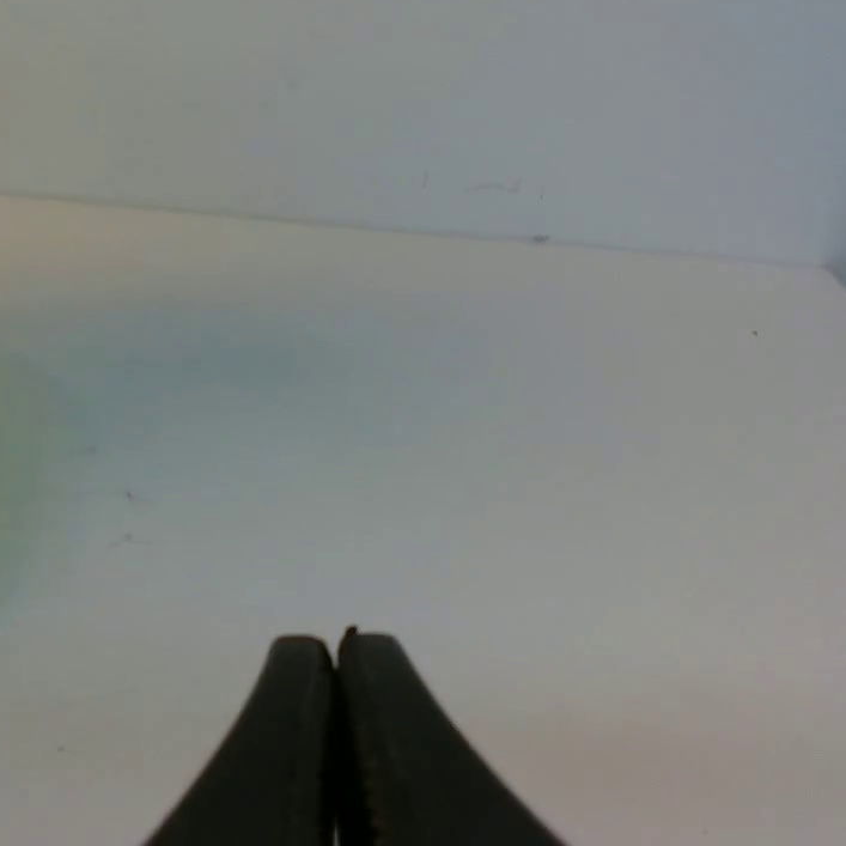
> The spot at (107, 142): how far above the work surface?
About 0.034 m.
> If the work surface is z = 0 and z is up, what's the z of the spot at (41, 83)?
About 0.061 m.
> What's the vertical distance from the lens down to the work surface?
About 0.241 m.
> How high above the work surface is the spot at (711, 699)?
About 0.000 m.
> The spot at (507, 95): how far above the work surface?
About 0.077 m.
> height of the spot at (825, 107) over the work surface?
About 0.086 m.
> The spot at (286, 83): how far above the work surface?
About 0.073 m.
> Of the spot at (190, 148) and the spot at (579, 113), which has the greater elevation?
The spot at (579, 113).
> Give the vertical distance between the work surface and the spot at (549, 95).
About 0.079 m.
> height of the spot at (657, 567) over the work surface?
About 0.000 m.
